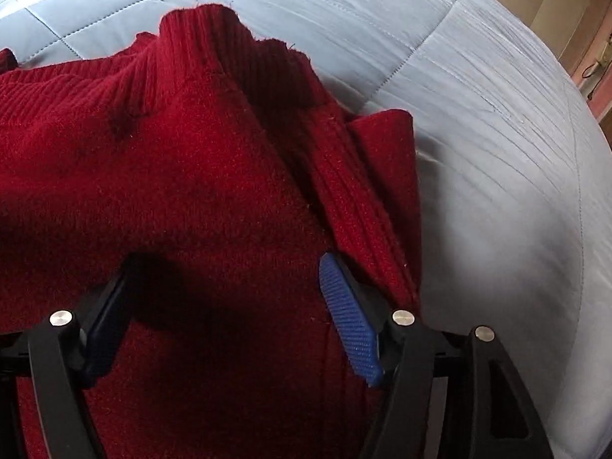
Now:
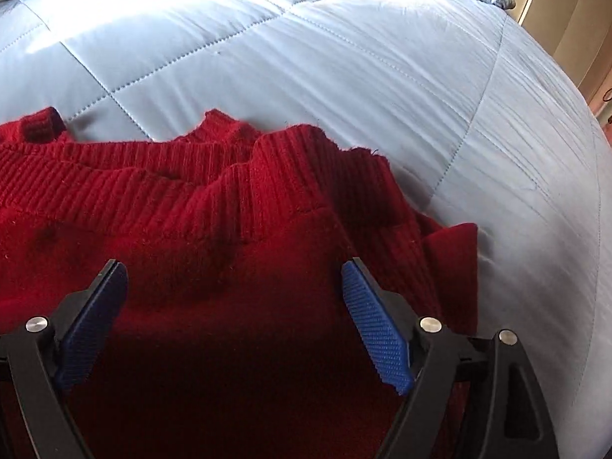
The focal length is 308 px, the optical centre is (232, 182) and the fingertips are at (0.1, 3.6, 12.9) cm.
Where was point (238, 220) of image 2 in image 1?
[142, 94]
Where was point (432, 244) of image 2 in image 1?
[357, 129]
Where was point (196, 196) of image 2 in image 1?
[107, 80]
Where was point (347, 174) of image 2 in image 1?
[260, 59]
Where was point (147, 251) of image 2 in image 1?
[58, 127]
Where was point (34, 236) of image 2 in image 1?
out of view
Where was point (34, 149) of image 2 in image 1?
out of view
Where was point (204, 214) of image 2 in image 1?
[110, 92]
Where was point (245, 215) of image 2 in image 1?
[149, 89]
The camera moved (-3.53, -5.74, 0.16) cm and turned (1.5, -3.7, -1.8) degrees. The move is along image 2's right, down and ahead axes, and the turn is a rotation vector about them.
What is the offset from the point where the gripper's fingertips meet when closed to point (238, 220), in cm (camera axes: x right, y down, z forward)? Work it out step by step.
Same point in image 1: (142, 94)
Lens distortion: small
With the camera's turn undone = (142, 94) rotated by (-1.5, 3.7, 1.8) degrees = (166, 102)
Parallax in y = 102 - 220 = -118 px
Pixels from centre = 102 - 182 = -80 px
Depth = (focal length * move down - pixels from centre * move ahead) / parallax = (308 * (-5.74) - (-80) * 0.16) / (-118) = (-1767.92 - (-12.8)) / (-118) = -1755.12 / (-118) = 14.9 cm
Right of the camera = (x - centre x) * depth / focal length = (238 - 232) * 14.9 / 308 = 0.3 cm
Down from the camera = (y - centre y) * depth / focal length = (220 - 182) * 14.9 / 308 = 1.8 cm
Offset = (right, down, depth) - fingertips = (0.3, 1.8, 14.9) - (0.1, 3.6, 12.9) = (0.2, -1.8, 2.0) cm
Between the fingers? no
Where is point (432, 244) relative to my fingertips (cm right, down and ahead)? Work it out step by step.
Same point in image 1: (357, 129)
Lens distortion: too large to triangulate
Estimated depth ~ 13.8 cm
Right of the camera ~ 10.8 cm
Down from the camera ~ 3.4 cm
Offset = (right, down, depth) - fingertips = (10.8, 3.4, 13.8) - (0.1, 3.6, 12.9) = (10.7, -0.2, 0.9) cm
Between the fingers? no
